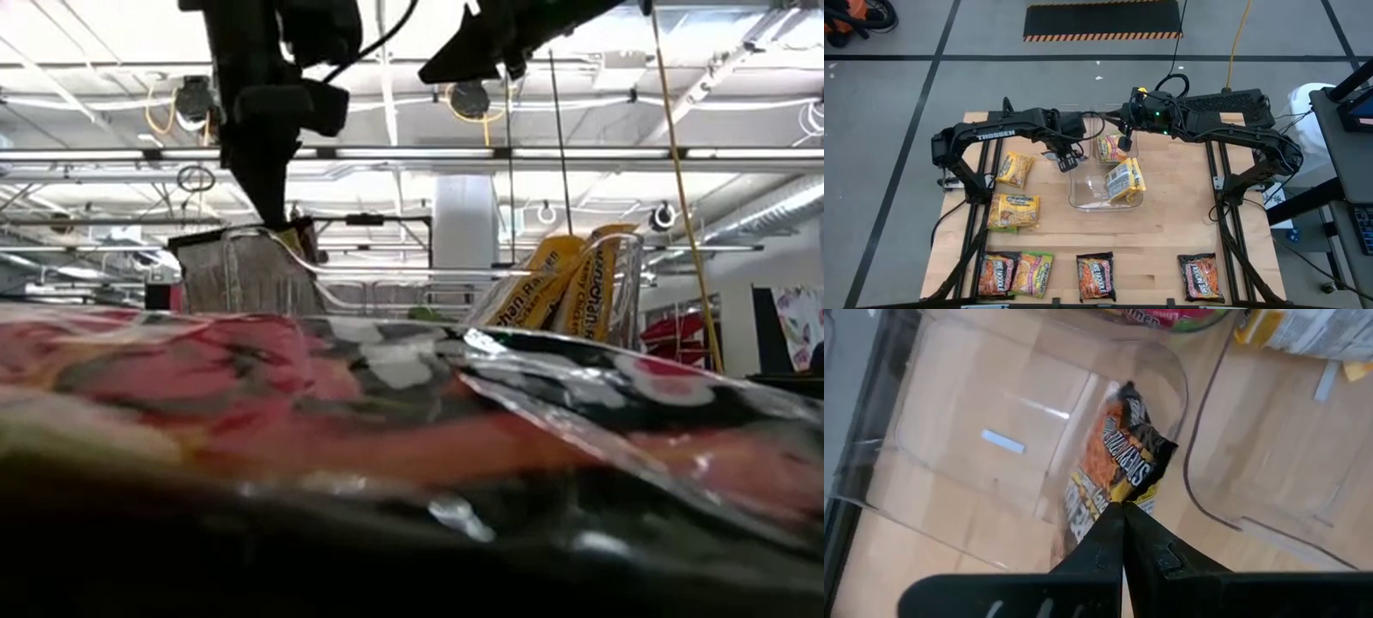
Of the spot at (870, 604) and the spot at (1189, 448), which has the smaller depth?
The spot at (1189, 448)
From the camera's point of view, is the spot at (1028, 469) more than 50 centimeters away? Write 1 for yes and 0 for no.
0
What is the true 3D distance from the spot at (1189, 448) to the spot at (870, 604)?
37.7 centimeters
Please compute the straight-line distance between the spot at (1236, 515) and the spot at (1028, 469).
19.8 centimeters
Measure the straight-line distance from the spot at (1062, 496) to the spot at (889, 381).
19.9 centimeters
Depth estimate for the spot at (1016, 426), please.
26.3 centimeters
